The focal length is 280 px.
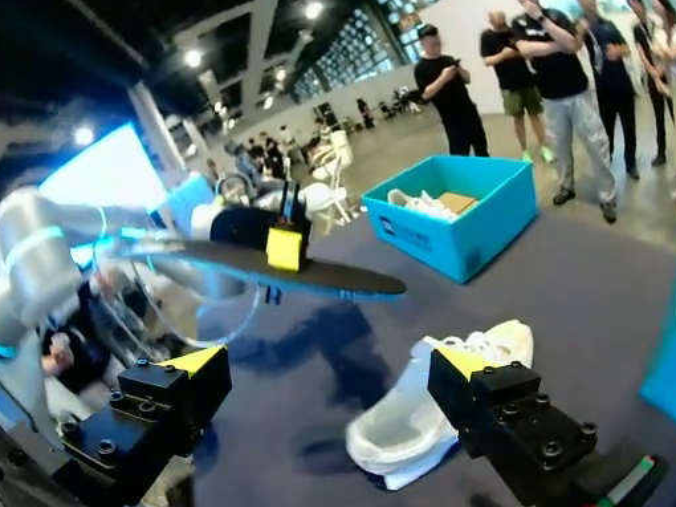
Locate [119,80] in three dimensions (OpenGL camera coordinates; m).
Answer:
(-5.036, 4.010, -4.014)

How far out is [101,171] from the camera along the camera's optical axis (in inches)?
50.13

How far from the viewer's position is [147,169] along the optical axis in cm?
149.8

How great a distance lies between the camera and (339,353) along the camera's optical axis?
51.0cm

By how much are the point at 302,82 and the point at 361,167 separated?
3.872 metres

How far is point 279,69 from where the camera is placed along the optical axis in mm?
6273

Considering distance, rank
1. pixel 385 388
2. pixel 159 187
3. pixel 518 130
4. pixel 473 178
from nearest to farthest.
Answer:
pixel 385 388
pixel 473 178
pixel 159 187
pixel 518 130

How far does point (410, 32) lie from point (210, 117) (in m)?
5.563

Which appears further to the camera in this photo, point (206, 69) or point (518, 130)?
point (206, 69)

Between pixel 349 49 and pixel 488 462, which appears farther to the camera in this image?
pixel 349 49

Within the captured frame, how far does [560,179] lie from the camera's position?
1.631 m

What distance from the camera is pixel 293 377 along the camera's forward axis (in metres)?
0.502

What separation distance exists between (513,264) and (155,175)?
6.518 ft

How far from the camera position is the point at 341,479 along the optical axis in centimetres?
29.1

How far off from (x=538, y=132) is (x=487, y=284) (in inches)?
111.31

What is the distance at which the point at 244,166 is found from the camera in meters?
3.186

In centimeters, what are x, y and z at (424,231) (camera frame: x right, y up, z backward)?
(17.7, 4.4, -54.9)
